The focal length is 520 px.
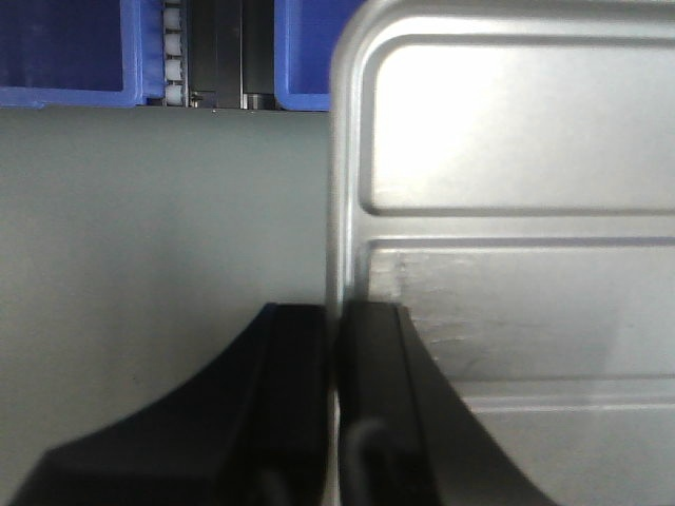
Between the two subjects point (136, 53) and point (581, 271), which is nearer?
point (581, 271)

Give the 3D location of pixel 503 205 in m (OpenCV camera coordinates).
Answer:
(0.042, -0.006, 0.124)

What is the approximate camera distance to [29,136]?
88.6 cm

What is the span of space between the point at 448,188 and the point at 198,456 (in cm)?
8.4

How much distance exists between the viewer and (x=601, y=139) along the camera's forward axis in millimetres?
122

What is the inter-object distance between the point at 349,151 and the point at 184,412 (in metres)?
0.066

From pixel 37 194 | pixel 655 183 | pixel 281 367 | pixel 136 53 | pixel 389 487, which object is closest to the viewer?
pixel 389 487

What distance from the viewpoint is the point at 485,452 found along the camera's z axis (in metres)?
0.070

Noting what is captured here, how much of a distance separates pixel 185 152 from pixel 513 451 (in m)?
0.838

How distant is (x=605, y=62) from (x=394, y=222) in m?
0.059

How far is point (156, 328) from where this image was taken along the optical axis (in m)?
0.921

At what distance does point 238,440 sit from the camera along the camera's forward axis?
0.066 meters

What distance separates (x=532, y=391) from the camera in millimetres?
138

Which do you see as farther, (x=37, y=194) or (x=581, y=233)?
(x=37, y=194)

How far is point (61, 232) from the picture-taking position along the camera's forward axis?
0.907m

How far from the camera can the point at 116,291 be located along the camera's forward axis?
3.004 feet

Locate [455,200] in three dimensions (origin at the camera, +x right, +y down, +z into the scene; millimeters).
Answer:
(30, -7, 123)
